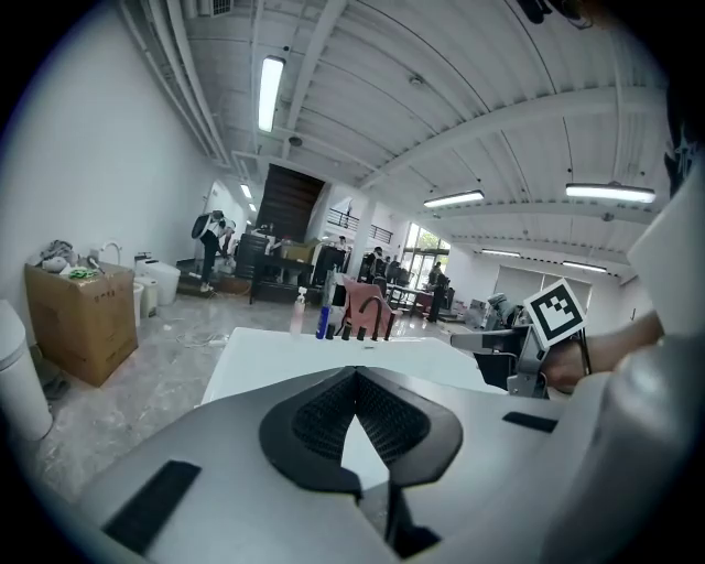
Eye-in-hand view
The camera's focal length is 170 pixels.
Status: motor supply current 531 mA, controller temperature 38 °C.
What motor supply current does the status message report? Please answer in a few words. 531 mA
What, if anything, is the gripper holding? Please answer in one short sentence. The gripper is not holding anything.
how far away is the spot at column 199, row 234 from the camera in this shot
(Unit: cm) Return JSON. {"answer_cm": 208}
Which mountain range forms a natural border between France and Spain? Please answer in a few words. The Pyrenees
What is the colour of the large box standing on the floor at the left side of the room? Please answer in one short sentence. The large box is brown.
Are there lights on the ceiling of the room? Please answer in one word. Yes
